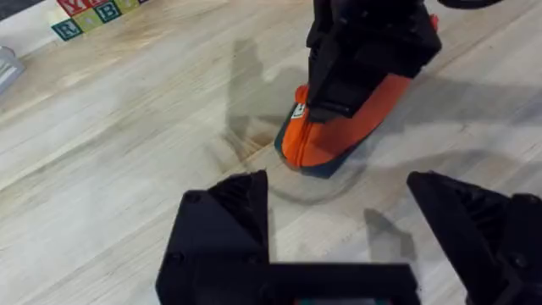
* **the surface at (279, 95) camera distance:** 39.7 cm
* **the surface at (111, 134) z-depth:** 38.6 cm
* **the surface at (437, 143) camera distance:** 36.5 cm
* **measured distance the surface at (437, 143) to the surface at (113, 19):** 47.9 cm
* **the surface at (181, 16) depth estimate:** 45.5 cm
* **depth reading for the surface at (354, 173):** 35.5 cm
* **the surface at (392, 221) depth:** 33.3 cm
